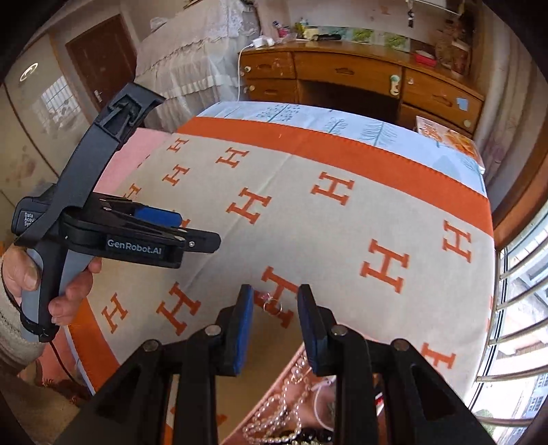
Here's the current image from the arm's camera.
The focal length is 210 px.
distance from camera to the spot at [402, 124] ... 666 millimeters
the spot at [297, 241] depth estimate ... 220 millimeters
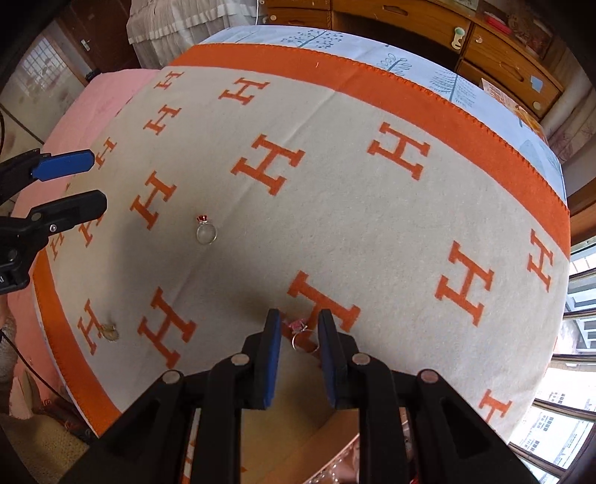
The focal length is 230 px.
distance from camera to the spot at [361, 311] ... 133 millimeters
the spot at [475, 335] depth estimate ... 119 millimeters
